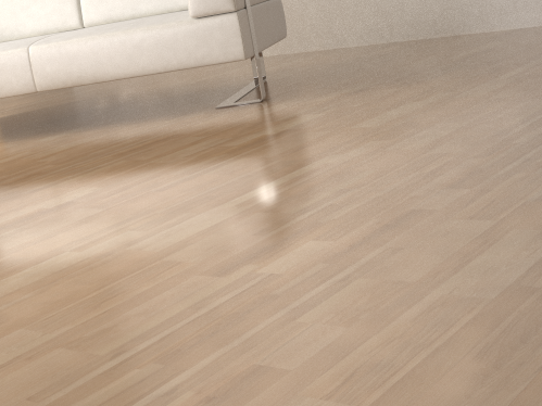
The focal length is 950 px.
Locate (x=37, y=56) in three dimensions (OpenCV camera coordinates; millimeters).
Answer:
(-938, -586, 3736)

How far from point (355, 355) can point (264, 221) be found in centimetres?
74

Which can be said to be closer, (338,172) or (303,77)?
(338,172)

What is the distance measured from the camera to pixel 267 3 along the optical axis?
406 centimetres

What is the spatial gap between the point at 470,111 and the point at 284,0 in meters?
2.92

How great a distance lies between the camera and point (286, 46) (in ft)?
18.4

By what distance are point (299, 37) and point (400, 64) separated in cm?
147

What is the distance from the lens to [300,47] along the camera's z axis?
5556 millimetres

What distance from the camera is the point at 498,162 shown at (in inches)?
84.2

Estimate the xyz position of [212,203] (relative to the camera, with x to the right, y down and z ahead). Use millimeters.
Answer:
(-136, 1, 2203)

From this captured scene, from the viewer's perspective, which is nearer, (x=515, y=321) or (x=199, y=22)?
(x=515, y=321)

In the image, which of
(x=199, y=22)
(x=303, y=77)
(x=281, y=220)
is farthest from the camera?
(x=303, y=77)

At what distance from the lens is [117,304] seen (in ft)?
5.25

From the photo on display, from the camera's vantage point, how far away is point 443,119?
2.73m

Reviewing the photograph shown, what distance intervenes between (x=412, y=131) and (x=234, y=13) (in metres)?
1.17

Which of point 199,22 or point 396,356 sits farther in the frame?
point 199,22

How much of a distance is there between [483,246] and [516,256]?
79 millimetres

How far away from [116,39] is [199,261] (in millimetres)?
2076

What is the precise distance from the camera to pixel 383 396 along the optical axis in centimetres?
113

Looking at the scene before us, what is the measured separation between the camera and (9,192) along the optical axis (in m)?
2.77

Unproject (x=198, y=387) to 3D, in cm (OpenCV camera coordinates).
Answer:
(-9, 23, 123)

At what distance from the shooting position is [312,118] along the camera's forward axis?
3.14m

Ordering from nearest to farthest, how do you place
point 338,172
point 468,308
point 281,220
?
point 468,308
point 281,220
point 338,172
